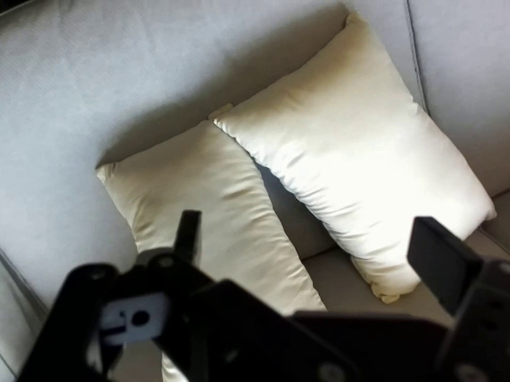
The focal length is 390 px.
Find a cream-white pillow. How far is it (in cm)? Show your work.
Location: (334, 128)
Edges: (308, 206), (429, 117)
Apparent size = √((429 − 308)² + (206 − 117)²) = 150 px
Actual size ≈ 24.1 cm
Depth = focal length × actual size ÷ apparent size = 390 × 24.1 ÷ 150 = 62.7 cm
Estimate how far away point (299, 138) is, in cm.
58.2
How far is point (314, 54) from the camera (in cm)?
66.9
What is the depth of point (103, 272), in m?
0.107
